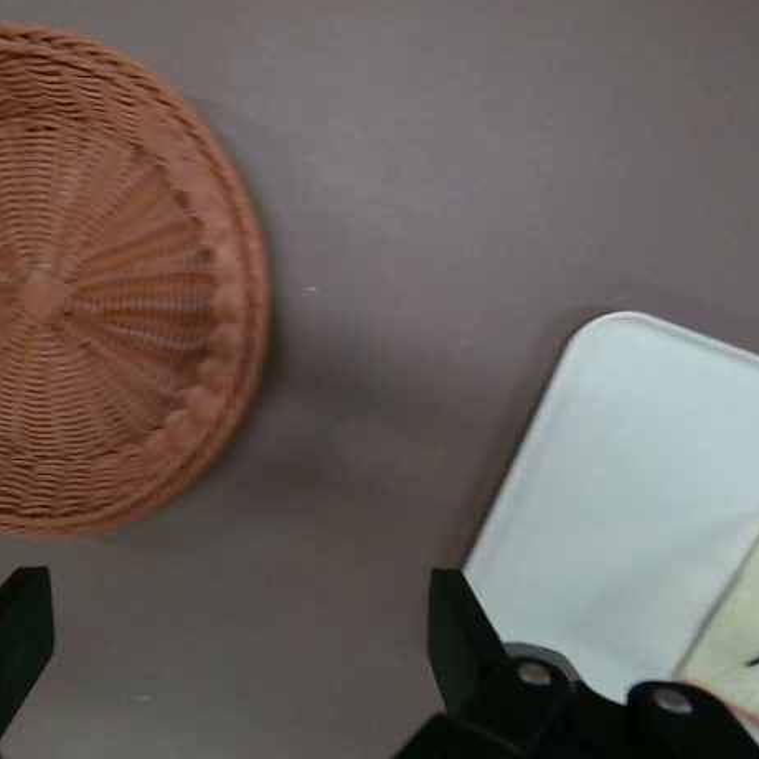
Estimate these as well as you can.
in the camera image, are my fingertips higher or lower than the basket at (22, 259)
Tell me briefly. In the camera image, the fingertips appear lower than the basket at (22, 259).
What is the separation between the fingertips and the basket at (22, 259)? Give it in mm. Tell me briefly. Around 313 millimeters to the basket at (22, 259).
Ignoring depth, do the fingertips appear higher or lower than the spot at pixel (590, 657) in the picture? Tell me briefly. In the picture, the fingertips appear higher than the spot at pixel (590, 657).
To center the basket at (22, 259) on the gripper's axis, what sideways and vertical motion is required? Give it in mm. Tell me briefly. It's 158 millimeters to the left and 82 millimeters up.
